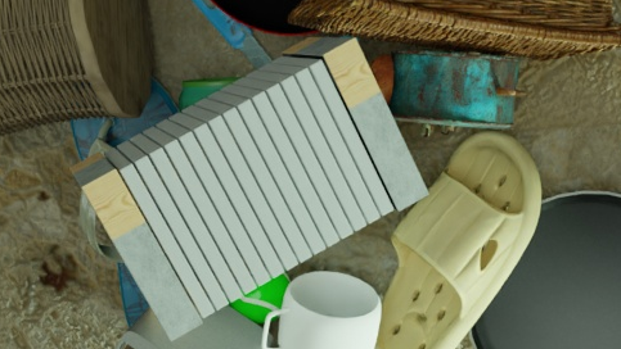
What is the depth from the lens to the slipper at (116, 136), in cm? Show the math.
Opposite edges: (72, 119), (132, 325)
Actual size parallel to the image plane ~ 21.0 cm
Size in pixels = sqrt((132 - 72)**2 + (325 - 119)**2) = 215 px
Focal length ~ 1180 px
Depth = focal length * actual size / size in pixels = 1180 * 21.0 / 215 = 115.3 cm
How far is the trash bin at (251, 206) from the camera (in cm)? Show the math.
Opposite edges: (120, 256), (389, 107)
Actual size parallel to the image plane ~ 26.2 cm
Size in pixels = sqrt((389 - 120)**2 + (256 - 107)**2) = 308 px
Depth = focal length * actual size / size in pixels = 1180 * 26.2 / 308 = 100.4 cm
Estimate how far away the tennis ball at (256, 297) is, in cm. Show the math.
Opposite edges: (232, 309), (287, 275)
Actual size parallel to the image plane ~ 6.3 cm
Size in pixels = sqrt((287 - 232)**2 + (309 - 275)**2) = 65 px
Depth = focal length * actual size / size in pixels = 1180 * 6.3 / 65 = 114.4 cm
